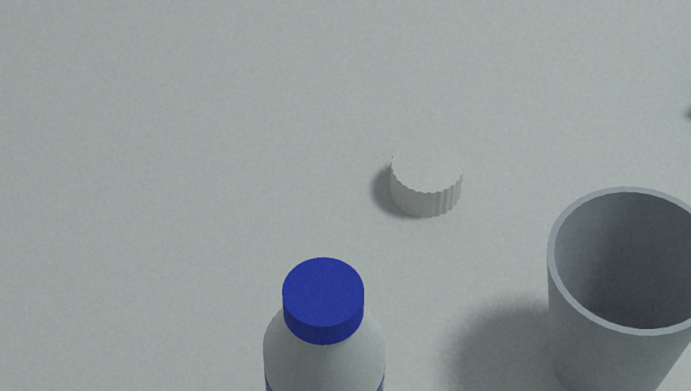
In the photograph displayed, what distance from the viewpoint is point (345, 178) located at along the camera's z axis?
2.340 ft

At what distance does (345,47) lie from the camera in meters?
0.765

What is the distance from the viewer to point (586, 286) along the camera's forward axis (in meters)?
0.647

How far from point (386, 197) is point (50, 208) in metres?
0.164

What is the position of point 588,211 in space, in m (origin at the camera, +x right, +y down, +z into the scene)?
(0.103, 0.007, 0.610)

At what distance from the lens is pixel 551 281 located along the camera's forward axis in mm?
586

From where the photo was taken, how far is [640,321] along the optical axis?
658mm

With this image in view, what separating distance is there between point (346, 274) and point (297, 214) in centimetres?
17.5

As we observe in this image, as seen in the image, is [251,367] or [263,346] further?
[251,367]

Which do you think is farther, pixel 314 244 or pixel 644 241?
pixel 314 244

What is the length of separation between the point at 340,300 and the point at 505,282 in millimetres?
174

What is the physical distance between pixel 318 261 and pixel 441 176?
0.561ft

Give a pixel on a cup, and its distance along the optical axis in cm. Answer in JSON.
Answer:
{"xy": [621, 284], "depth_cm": 64.9}

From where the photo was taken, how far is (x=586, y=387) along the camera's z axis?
625 mm

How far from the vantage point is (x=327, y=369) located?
533 mm

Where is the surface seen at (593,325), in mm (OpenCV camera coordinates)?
(99, 52, 572)

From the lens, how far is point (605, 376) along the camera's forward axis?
1.992ft

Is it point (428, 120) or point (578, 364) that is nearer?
point (578, 364)
